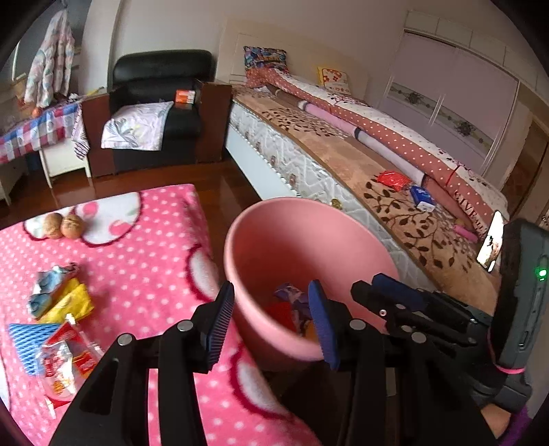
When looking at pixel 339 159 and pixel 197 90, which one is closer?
pixel 339 159

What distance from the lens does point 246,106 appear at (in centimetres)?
95.6

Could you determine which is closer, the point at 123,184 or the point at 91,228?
the point at 91,228

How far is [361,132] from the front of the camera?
0.720 meters

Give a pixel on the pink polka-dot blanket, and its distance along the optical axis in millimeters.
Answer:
[148, 261], 211 millimeters

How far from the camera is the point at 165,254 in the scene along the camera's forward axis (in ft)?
0.728

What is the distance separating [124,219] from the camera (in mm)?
239

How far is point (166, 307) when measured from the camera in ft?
0.595

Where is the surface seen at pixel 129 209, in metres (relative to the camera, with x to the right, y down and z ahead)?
(-0.202, -0.033, 0.251)

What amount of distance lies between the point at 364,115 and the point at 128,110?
4.290ft

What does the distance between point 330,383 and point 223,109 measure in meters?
1.335

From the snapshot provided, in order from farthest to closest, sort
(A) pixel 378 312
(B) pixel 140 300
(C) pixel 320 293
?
(B) pixel 140 300, (A) pixel 378 312, (C) pixel 320 293

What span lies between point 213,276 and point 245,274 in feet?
0.339

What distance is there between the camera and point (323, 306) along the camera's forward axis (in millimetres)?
92

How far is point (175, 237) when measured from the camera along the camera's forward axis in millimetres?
239

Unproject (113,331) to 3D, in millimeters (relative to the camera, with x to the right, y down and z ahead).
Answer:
(-155, 97, 145)

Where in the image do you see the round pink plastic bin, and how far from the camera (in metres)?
(295, 240), 0.340 metres

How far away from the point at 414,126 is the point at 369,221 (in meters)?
2.528

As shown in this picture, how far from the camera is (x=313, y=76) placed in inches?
64.37
